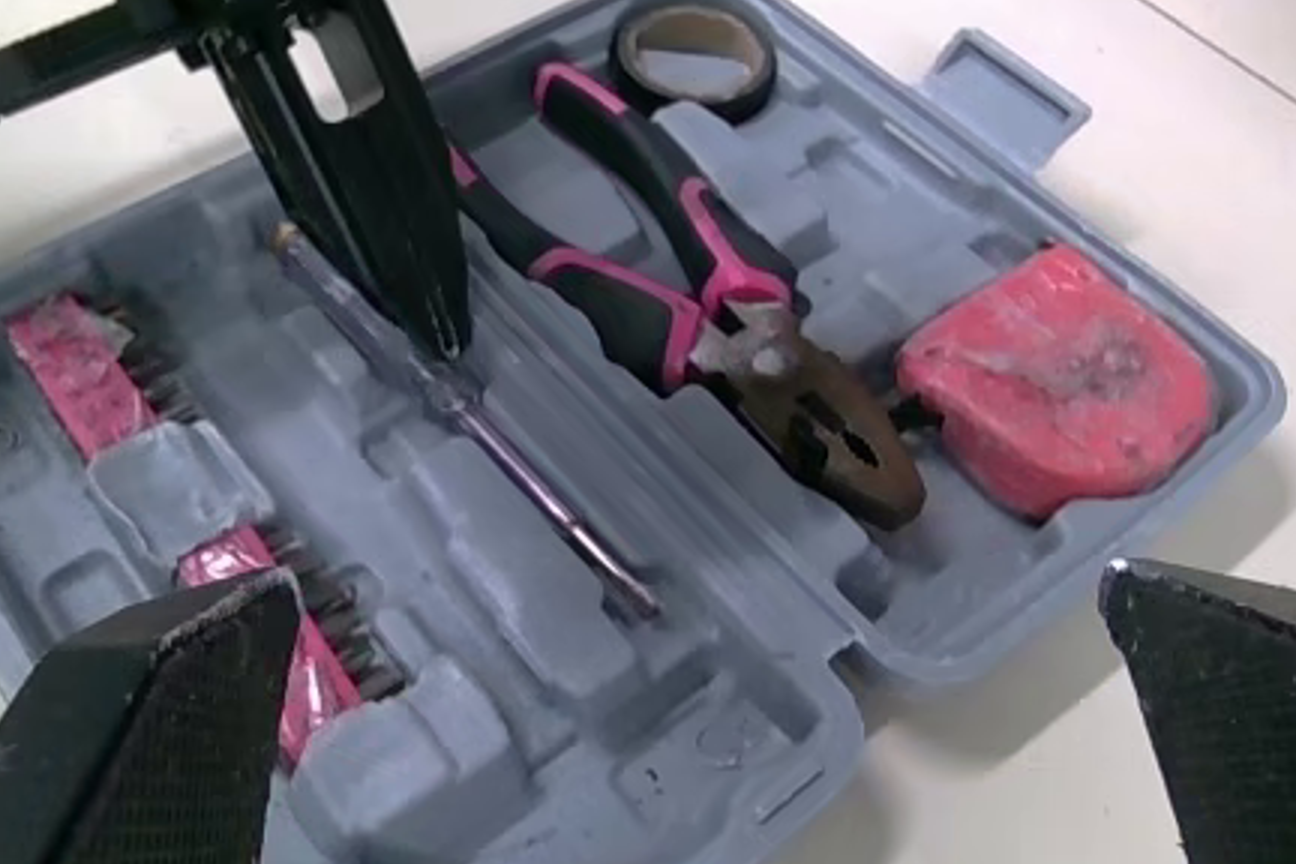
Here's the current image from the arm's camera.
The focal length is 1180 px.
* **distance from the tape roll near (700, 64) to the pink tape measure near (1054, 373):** 134 millimeters
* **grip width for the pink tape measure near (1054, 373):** 57 millimeters
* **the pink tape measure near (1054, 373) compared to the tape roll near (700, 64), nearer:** the pink tape measure
